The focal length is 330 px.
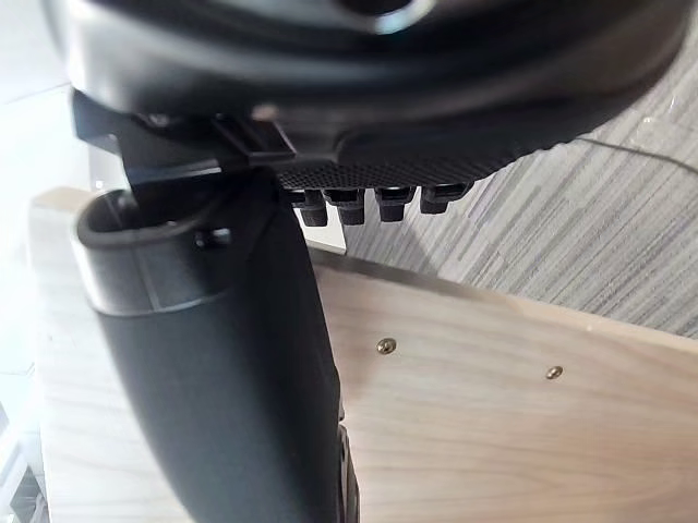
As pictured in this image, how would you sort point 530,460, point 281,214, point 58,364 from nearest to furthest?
1. point 281,214
2. point 58,364
3. point 530,460

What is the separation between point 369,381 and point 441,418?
0.049 metres

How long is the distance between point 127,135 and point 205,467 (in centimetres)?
5.6

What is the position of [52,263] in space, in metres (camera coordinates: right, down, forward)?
(-0.097, -0.001, 0.105)

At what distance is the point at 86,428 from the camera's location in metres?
0.139

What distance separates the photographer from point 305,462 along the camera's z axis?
0.065 m

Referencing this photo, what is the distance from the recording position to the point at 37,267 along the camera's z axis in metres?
0.105

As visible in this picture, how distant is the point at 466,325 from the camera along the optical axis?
13.6cm

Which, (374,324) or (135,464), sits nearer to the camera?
(374,324)

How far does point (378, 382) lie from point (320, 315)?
73 mm

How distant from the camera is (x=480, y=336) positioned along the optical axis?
0.140m

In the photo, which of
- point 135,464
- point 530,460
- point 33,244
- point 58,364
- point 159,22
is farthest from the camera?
point 530,460

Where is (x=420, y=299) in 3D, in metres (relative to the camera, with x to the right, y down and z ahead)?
(0.025, 0.013, 0.125)

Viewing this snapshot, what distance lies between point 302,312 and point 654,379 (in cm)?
21.4

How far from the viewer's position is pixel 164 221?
51 mm

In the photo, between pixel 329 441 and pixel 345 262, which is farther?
pixel 345 262

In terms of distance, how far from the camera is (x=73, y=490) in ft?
0.501

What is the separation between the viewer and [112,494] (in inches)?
6.17

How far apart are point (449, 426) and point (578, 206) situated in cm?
86.4

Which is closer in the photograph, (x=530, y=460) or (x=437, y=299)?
(x=437, y=299)

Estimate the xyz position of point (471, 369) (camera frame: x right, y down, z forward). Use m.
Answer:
(0.053, 0.047, 0.148)

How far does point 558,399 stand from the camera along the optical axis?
0.169 meters

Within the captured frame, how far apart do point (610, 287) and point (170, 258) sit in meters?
1.000
